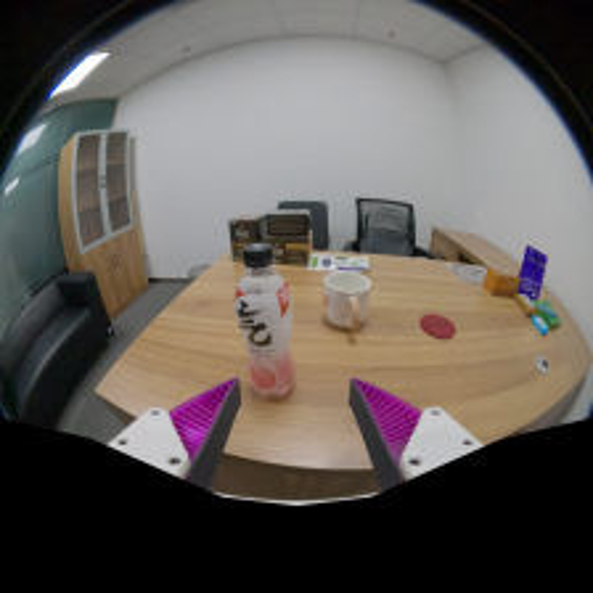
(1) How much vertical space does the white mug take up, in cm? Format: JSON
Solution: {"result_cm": 8.8}
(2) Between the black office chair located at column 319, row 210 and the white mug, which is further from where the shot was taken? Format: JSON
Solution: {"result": "black office chair"}
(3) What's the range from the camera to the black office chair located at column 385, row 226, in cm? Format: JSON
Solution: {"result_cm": 133.3}
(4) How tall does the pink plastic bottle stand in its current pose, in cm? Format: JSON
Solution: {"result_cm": 20.9}
